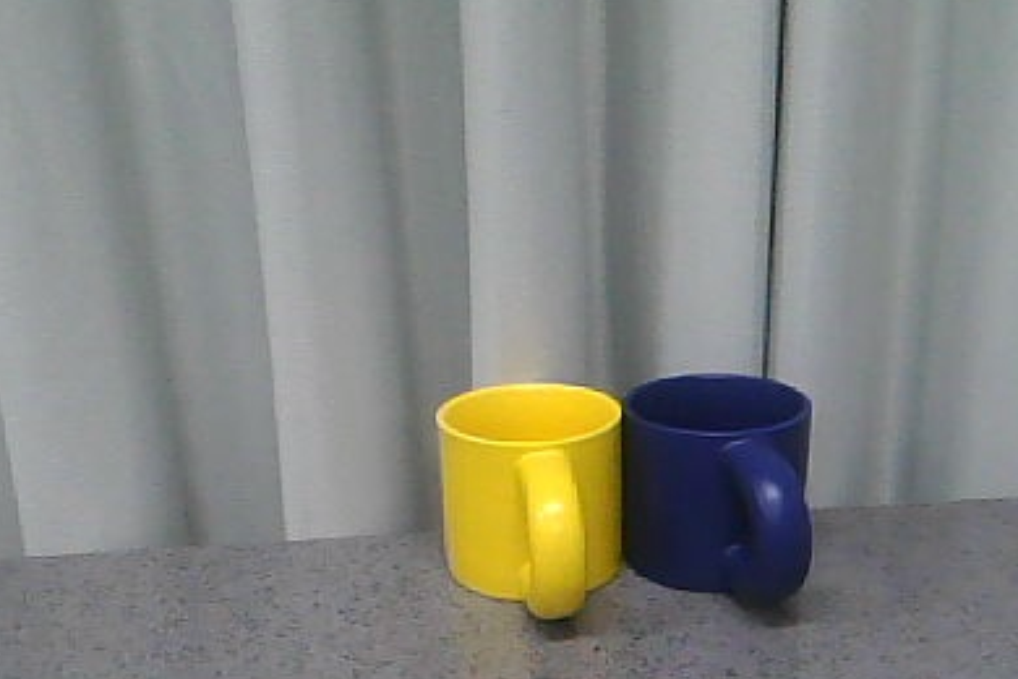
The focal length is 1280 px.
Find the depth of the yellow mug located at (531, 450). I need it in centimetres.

56.9 cm.

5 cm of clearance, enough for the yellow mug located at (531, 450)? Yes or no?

No.

